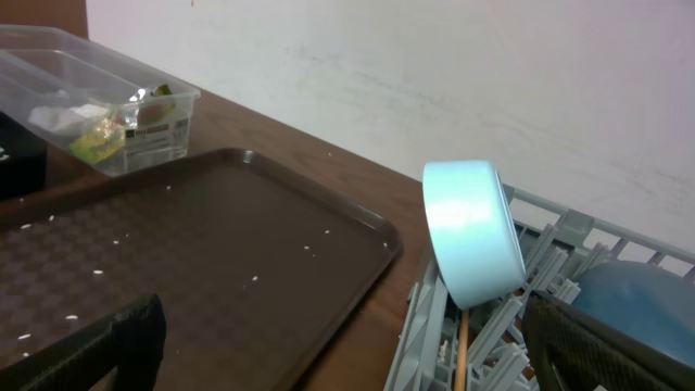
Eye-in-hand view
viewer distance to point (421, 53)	56cm
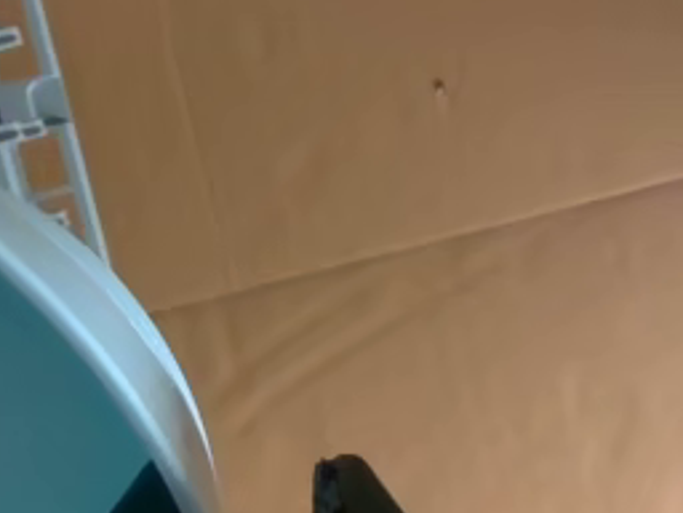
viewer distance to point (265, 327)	70cm
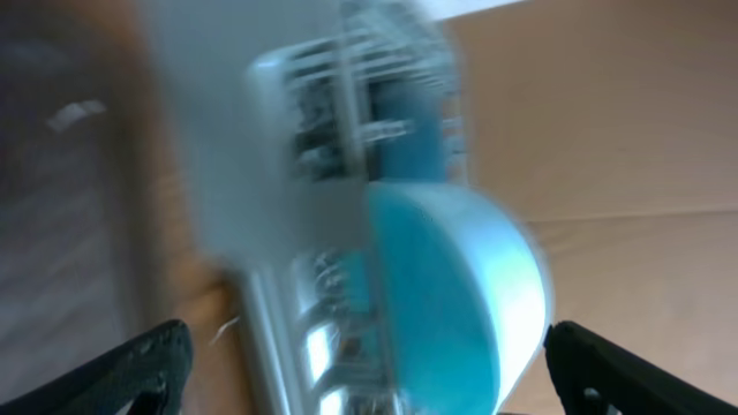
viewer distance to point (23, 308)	13cm
